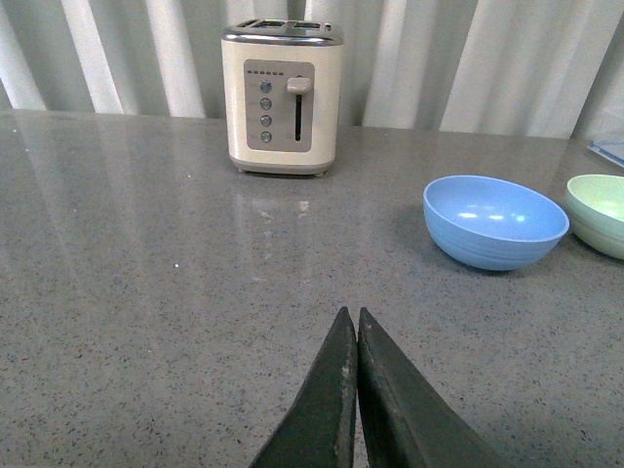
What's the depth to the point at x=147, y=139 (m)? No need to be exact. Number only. 0.68
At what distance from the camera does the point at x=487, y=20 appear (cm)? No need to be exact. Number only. 67
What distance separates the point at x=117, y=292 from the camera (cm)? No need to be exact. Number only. 34
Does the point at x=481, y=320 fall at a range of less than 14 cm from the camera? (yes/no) No.
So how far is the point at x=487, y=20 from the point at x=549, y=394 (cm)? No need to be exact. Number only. 65
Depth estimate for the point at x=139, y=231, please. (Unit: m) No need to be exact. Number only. 0.42
